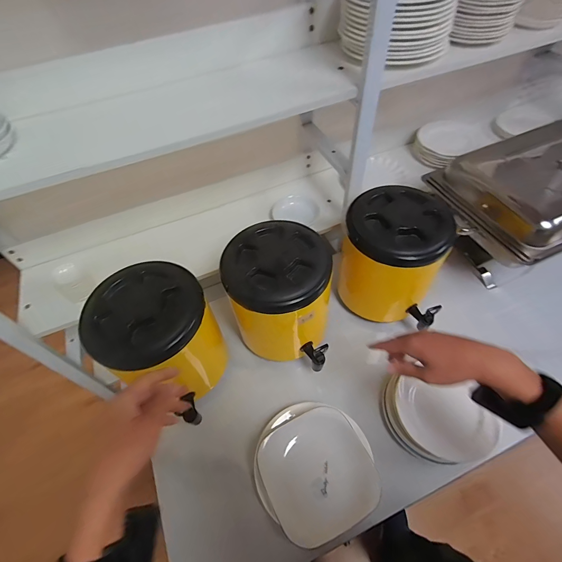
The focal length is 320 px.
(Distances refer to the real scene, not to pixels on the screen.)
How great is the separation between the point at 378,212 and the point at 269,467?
55.0 cm

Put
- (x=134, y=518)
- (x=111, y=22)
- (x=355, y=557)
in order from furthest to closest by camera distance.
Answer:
(x=355, y=557)
(x=111, y=22)
(x=134, y=518)

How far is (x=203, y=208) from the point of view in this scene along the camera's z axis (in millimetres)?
1222

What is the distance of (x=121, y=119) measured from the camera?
2.607 feet

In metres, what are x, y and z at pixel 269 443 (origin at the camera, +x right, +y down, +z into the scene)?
(-0.023, 0.317, 0.630)

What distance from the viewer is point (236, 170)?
123.9 centimetres

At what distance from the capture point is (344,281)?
83.9cm

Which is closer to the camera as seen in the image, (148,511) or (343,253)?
(148,511)

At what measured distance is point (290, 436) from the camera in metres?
0.643

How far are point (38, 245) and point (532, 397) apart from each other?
117.5 centimetres

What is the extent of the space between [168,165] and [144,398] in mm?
1005

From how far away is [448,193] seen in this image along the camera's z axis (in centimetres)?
82.8

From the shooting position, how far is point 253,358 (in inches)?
31.65

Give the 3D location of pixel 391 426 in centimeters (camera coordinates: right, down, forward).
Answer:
(23.2, 30.6, 67.9)

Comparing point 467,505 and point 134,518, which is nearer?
point 134,518

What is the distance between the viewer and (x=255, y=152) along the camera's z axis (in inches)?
46.40

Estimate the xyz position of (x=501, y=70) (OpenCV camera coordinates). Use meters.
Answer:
(0.814, -0.777, 1.192)

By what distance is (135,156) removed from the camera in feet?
2.777

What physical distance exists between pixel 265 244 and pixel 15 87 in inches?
23.30

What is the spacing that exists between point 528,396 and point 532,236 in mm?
475

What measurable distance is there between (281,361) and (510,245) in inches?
23.03

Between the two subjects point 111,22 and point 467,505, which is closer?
point 111,22

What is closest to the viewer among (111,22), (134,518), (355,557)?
(134,518)
